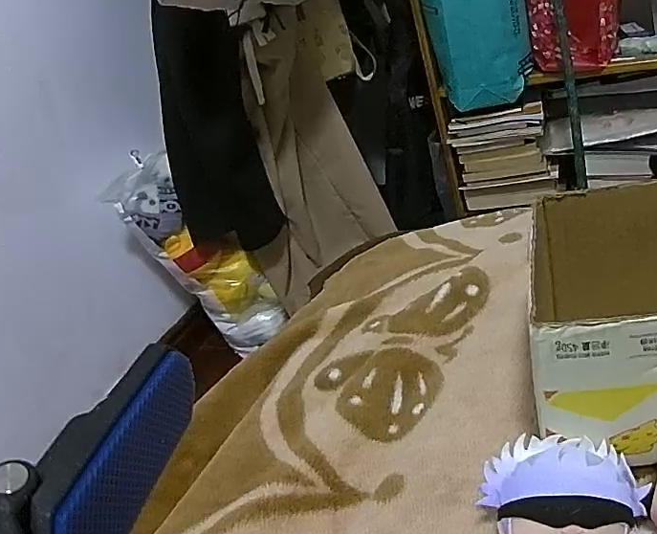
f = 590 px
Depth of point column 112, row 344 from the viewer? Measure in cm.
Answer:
about 117.5 cm
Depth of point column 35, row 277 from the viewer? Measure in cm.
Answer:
about 101.6 cm
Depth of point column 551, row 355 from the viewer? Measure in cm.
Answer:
about 25.8 cm
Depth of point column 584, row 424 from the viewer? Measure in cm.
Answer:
about 27.7 cm
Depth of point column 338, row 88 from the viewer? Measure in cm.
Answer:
about 116.6 cm
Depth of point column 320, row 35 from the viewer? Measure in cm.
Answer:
about 108.6 cm
